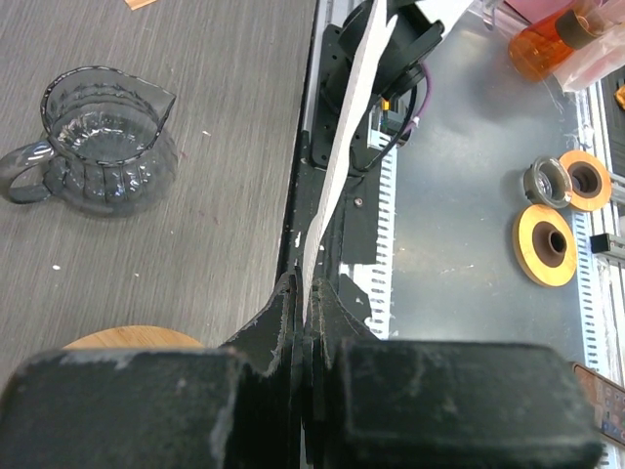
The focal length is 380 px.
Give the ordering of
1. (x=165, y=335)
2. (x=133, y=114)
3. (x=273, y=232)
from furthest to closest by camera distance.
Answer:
(x=273, y=232) → (x=133, y=114) → (x=165, y=335)

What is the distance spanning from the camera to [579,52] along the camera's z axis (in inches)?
23.93

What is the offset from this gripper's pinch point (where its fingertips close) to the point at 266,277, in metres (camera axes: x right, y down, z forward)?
(-0.044, 0.023, 0.237)

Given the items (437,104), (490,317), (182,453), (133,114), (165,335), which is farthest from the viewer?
(437,104)

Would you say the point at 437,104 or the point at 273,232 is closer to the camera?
the point at 273,232

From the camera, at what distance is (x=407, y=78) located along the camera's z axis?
0.359 m

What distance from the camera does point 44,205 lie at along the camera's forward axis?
32.2 cm

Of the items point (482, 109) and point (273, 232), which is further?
point (482, 109)

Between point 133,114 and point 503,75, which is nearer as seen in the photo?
point 133,114

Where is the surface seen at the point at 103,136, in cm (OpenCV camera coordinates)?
(-19.3, -9.2, 34.8)

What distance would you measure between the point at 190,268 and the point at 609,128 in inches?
31.47

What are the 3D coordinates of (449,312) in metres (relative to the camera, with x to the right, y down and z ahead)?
(0.166, 0.092, 0.466)

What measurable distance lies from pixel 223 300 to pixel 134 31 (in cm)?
28.9

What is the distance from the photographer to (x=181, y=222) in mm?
365

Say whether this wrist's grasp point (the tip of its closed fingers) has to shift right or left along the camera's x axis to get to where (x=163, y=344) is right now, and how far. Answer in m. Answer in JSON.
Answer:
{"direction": "left", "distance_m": 0.078}

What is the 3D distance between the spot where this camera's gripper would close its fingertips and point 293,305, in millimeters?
45

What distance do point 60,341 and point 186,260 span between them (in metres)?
0.118

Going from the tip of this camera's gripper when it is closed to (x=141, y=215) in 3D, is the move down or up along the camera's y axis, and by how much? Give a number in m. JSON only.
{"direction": "up", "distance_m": 0.038}

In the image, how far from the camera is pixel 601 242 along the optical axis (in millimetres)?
601

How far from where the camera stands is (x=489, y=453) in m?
0.029

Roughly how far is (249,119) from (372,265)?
0.212 meters

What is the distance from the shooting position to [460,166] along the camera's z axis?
530 mm

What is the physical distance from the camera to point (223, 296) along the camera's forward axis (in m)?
0.365

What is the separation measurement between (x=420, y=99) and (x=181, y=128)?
0.325m

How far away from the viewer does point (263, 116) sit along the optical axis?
42.6 cm

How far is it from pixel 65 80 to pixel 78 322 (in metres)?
0.188

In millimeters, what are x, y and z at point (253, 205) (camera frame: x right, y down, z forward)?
(-62, -32, 398)
